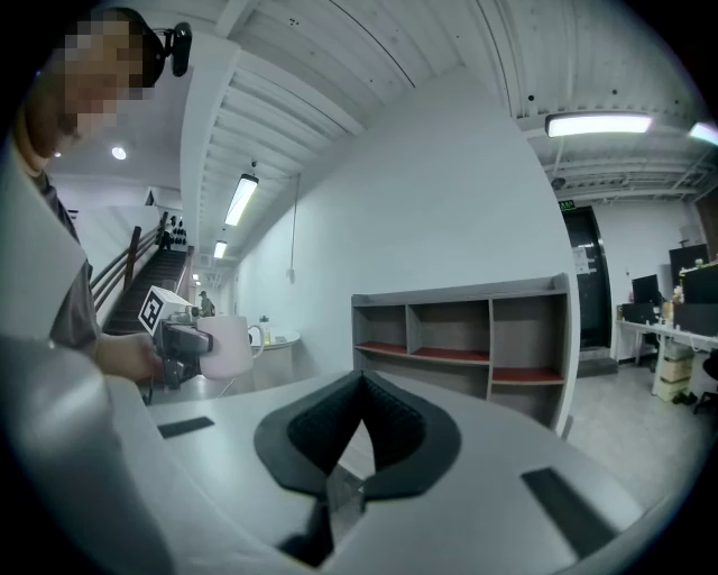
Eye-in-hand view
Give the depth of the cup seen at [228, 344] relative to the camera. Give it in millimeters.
Roughly 189mm.
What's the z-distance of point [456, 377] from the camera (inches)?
Roughly 24.9in.
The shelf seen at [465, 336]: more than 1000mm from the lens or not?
No.
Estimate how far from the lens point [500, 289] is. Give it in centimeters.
Roughly 54.4cm.
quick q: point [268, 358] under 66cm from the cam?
No.
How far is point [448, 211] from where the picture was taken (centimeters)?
Roughly 70.9cm.
